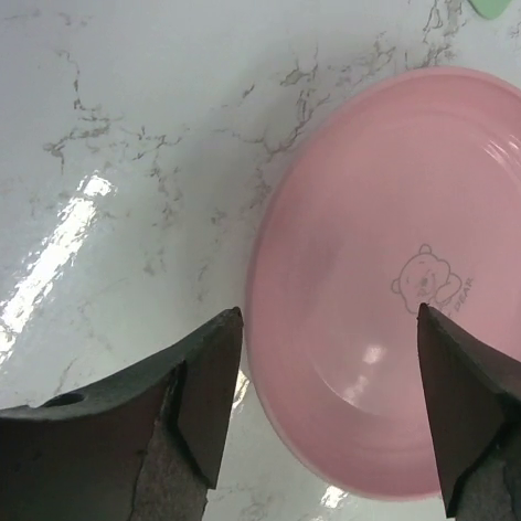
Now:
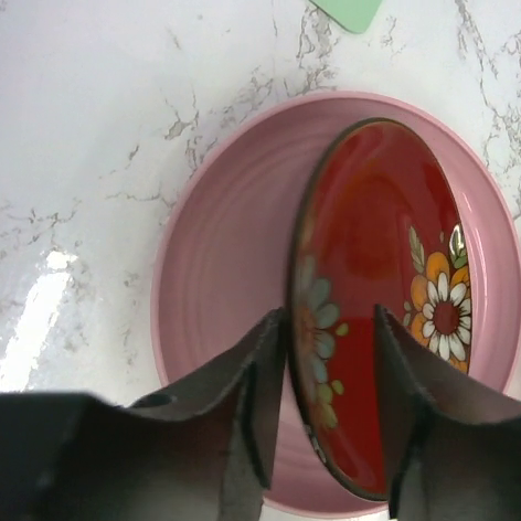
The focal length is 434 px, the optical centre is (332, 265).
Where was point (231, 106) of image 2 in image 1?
[349, 66]
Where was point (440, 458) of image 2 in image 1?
on the gripper
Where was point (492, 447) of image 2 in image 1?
on the gripper
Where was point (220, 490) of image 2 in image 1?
on the gripper
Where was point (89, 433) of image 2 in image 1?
on the gripper
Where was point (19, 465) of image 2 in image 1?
on the gripper
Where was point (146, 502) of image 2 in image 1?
on the gripper
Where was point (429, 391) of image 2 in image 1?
on the gripper
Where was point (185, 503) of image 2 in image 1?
on the gripper
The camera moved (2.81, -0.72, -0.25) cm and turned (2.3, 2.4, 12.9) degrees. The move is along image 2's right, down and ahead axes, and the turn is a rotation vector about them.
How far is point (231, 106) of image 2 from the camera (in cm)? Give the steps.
Same point in image 1: (349, 66)
Lens distortion: small
Corrected for the turn = (349, 66) rotated by (-2.3, -2.4, -12.9) degrees = (289, 90)
Disparity in x = 289 - 231 = 58 px
Pixels from centre = 289 - 332 = -43 px
Depth = (focal length * move right - pixels from centre * move ahead) / disparity = (434 * 2.81 - (-43) * (-0.25)) / 58 = (1219.54 - 10.75) / 58 = 1208.79 / 58 = 20.8 cm
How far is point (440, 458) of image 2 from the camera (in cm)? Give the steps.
Same point in image 1: it moves with the camera, so can't triangulate
Estimated depth: about 5.7 cm
